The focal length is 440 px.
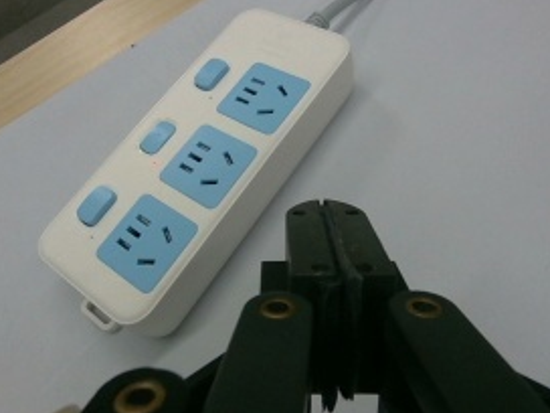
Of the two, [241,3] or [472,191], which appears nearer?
[472,191]

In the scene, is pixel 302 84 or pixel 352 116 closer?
pixel 302 84

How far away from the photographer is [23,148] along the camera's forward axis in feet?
0.88

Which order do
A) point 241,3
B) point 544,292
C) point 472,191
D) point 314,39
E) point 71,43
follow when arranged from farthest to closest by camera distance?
1. point 71,43
2. point 241,3
3. point 314,39
4. point 472,191
5. point 544,292

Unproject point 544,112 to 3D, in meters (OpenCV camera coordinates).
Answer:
(0.128, -0.045, 0.203)

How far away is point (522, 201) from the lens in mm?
186

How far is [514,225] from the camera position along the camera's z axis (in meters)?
0.18

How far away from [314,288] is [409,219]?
0.410ft

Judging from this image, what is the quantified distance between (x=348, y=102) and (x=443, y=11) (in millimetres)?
81

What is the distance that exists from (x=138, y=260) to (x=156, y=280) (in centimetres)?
1.3

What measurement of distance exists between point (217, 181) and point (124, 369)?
0.09 metres

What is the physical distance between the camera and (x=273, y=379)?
0.06 metres

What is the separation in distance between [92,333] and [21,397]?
3.9cm

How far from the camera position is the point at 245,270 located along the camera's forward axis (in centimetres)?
19.9

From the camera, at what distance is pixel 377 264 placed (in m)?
0.08

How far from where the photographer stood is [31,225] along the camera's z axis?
239 millimetres

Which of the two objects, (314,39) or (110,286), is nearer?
(110,286)

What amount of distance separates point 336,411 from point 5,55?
1812 millimetres

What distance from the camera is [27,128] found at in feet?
0.91

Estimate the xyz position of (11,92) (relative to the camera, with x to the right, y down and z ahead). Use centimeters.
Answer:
(-19.7, -8.6, 33.2)

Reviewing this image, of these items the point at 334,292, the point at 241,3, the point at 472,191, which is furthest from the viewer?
the point at 241,3

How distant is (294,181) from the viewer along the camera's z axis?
21.5cm

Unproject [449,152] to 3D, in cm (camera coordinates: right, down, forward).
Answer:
(8.2, -2.5, 20.4)
